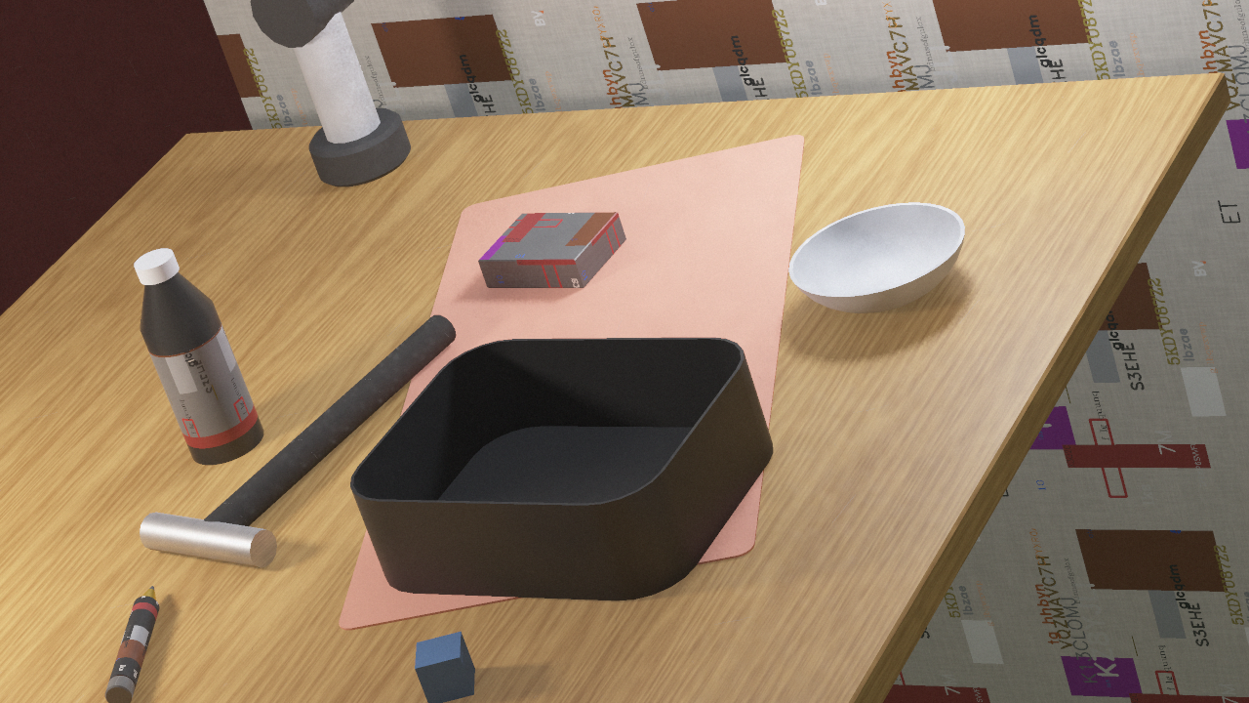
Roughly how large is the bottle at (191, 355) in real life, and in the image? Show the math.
Physical size ~ 16.9 cm
Edge pixels: (150, 252), (234, 459)
Apparent size = sqrt((234 - 150)**2 + (459 - 252)**2) = 223 px
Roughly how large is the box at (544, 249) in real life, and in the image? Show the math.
Physical size ~ 10.0 cm
Edge pixels: (488, 249), (616, 249)
Apparent size = 616 - 488 = 128 px
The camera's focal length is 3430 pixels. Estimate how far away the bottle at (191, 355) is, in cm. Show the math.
Depth = focal length * physical size / apparent size = 3430 * 16.9 / 223 = 259.9 cm
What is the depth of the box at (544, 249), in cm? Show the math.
Depth = focal length * physical size / apparent size = 3430 * 10.0 / 128 = 268.0 cm
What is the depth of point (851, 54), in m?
2.889
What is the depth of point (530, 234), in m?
2.664
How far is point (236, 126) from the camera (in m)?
5.413
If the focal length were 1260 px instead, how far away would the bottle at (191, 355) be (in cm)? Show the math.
Depth = focal length * physical size / apparent size = 1260 * 16.9 / 223 = 95.5 cm
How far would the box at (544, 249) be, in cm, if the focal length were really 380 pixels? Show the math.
Depth = focal length * physical size / apparent size = 380 * 10.0 / 128 = 29.7 cm
